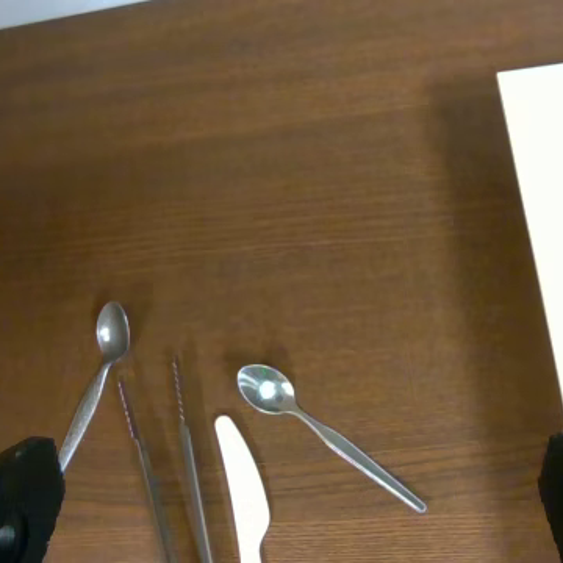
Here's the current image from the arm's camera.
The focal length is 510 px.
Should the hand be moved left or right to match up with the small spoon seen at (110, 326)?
Left!
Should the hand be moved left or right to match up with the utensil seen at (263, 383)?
Left!
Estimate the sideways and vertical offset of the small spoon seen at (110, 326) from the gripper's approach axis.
The gripper should go 137 millimeters left and 110 millimeters down.
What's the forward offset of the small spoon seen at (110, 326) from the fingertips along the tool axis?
233 millimeters from the fingertips.
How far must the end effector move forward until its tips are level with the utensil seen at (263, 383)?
Around 198 millimeters forward.
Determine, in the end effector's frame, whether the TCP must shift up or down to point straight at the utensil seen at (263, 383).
In the end effector's frame, the vertical direction toward the utensil seen at (263, 383) is down.
